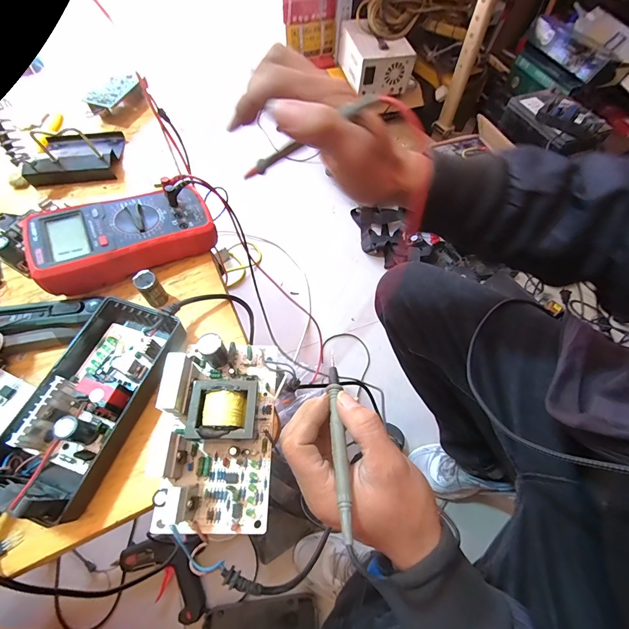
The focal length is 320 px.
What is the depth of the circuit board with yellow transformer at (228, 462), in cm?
27.2
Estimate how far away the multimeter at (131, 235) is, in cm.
36.6
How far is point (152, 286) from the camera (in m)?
0.331
